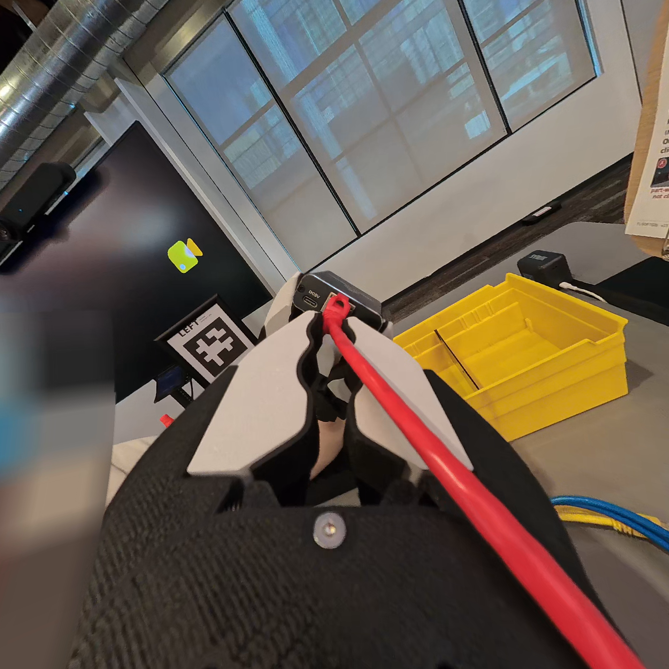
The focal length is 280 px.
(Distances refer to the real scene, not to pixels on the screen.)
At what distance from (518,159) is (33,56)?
3567mm

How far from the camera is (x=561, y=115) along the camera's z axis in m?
2.351

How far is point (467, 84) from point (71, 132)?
3.430m

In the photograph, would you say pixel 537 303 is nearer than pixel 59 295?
Yes

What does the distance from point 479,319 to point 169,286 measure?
1.580 m

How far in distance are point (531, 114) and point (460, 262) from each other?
4.263 ft

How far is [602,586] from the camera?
0.702 feet

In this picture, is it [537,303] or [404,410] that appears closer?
[404,410]

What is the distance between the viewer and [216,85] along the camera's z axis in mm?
2404

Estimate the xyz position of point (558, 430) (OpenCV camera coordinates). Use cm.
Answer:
(25.6, 11.0, 32.0)

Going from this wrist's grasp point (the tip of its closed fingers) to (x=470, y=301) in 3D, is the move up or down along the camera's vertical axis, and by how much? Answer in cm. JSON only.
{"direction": "up", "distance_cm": 4.8}

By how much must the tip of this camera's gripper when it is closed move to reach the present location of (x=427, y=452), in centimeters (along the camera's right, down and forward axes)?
(2.2, 3.3, -8.3)

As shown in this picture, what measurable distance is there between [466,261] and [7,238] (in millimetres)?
3190

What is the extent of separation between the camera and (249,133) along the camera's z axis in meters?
2.541

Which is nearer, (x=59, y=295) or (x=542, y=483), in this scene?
(x=542, y=483)

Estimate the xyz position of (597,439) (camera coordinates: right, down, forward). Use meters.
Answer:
(0.273, 0.109, 0.292)

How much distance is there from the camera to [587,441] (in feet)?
0.968

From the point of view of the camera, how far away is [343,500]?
419 mm

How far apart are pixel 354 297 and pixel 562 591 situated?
14.7 centimetres

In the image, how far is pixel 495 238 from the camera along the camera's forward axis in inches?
108.69

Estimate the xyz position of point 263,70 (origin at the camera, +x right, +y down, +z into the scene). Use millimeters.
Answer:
(-598, -2220, 2357)

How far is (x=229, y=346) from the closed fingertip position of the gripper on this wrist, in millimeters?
933

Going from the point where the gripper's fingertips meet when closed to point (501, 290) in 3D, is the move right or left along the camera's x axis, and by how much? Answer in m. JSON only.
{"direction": "right", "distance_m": 0.275}

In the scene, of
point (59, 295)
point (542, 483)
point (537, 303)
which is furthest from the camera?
point (59, 295)

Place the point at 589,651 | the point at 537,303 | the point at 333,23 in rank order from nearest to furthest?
the point at 589,651, the point at 537,303, the point at 333,23

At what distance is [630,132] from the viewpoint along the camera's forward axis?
2.377 metres

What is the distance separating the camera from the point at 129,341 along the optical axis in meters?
1.684
